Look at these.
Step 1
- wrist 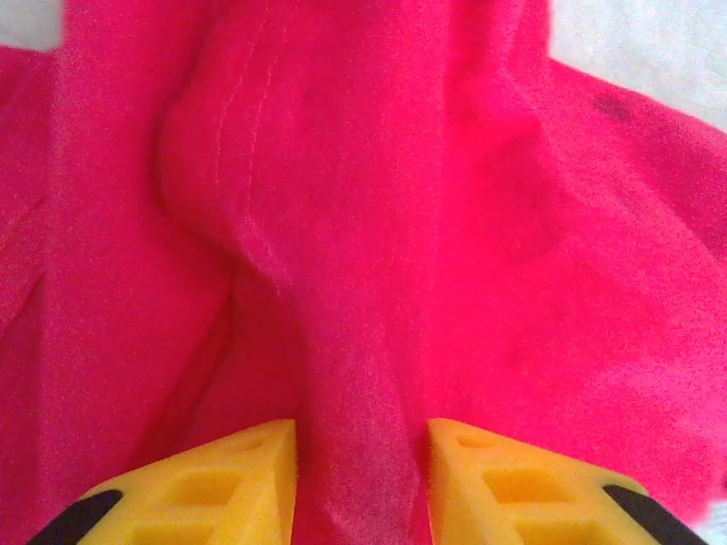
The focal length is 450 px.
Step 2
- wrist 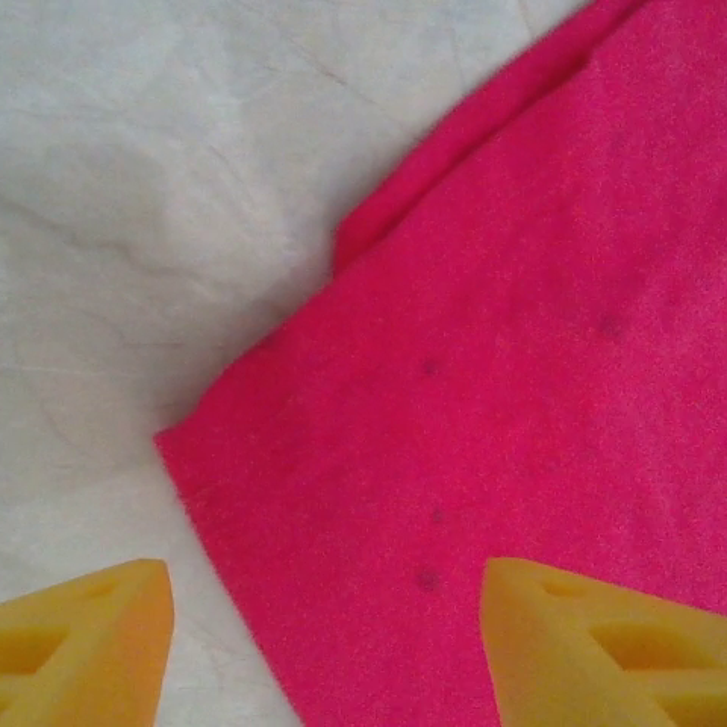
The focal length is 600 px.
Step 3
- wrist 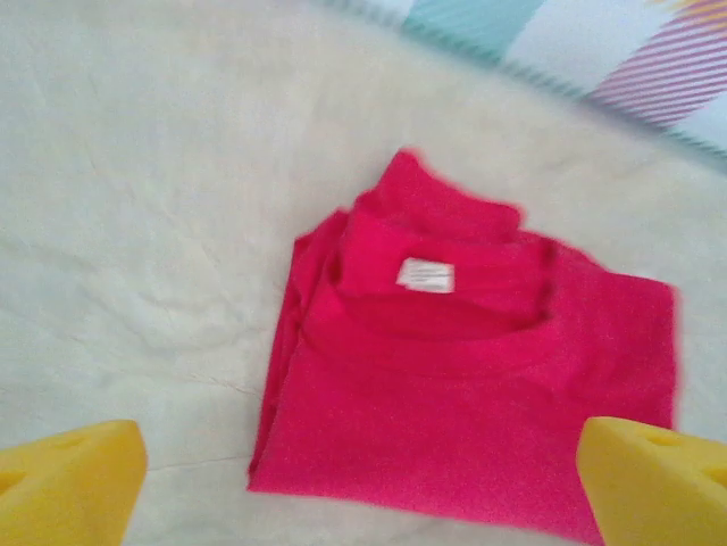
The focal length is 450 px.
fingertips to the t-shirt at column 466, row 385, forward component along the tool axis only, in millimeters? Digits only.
117

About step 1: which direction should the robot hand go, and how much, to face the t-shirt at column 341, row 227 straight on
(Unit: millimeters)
left 4, up 40

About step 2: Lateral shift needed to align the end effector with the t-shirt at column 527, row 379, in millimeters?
right 54

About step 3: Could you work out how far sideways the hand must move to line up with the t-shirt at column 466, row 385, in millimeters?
right 57

